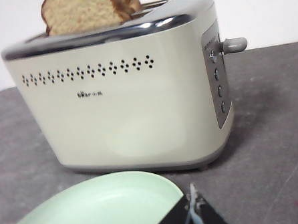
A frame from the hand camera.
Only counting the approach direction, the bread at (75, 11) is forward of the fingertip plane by 9.6 inches.
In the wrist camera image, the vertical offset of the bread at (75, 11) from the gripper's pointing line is 3.4 inches up.
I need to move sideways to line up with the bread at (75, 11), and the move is 5.0 inches to the left.
